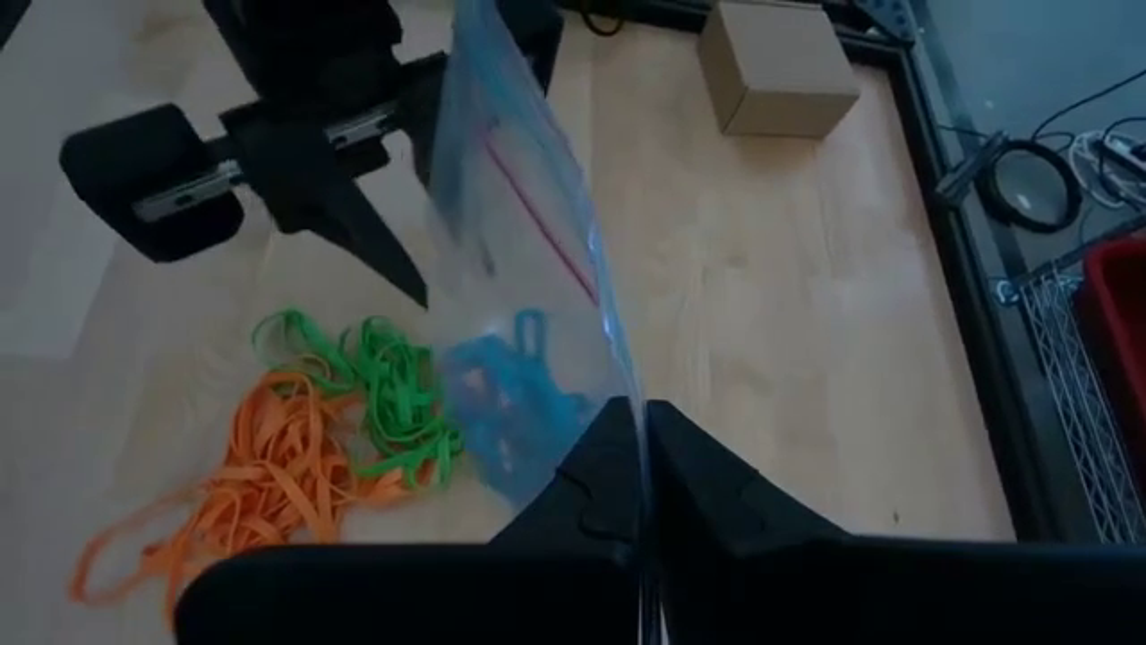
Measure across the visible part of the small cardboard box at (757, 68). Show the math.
True size ≈ 12.4 cm
Edges: (702, 68), (851, 68)
Size in the image = 851 − 702 = 149 px
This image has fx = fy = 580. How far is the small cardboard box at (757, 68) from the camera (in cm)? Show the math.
Distance from the camera = focal length × true size ÷ size in the image = 580 × 12.4 ÷ 149 = 48.3 cm
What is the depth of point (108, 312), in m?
0.342
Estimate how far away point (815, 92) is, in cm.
47.1
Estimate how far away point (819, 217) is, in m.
0.485
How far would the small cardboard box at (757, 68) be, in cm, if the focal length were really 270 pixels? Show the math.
Distance from the camera = focal length × true size ÷ size in the image = 270 × 12.4 ÷ 149 = 22.5 cm
